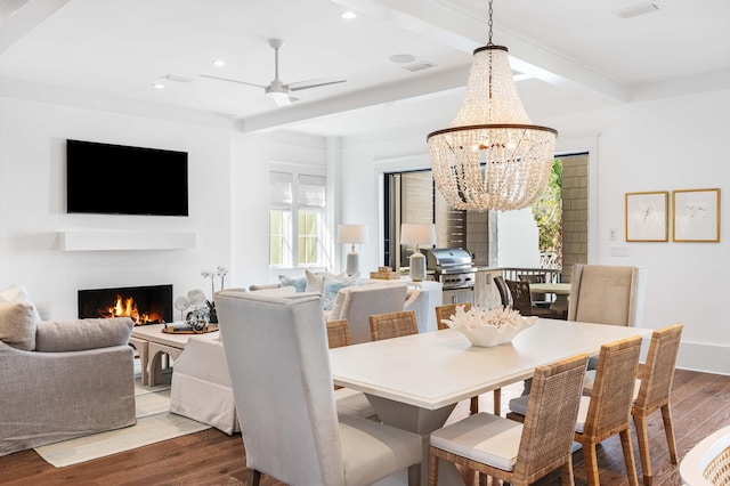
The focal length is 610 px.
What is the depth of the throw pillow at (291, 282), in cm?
659.4
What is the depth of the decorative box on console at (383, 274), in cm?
695.5
